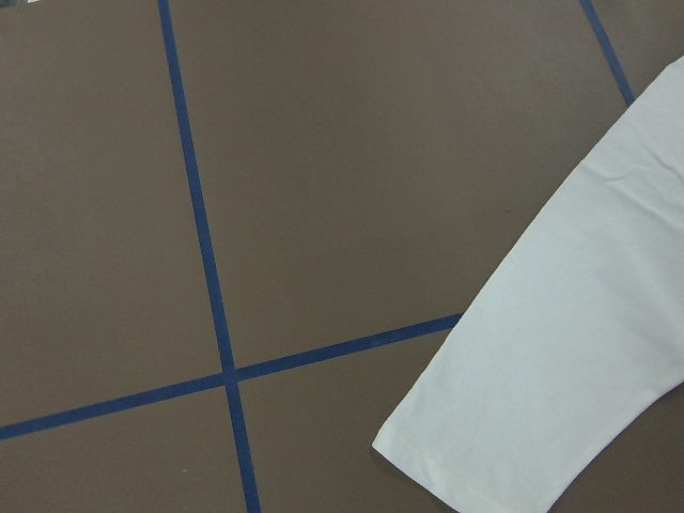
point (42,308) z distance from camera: 0.41 metres.
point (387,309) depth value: 0.41 metres.
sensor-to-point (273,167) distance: 0.44 metres.
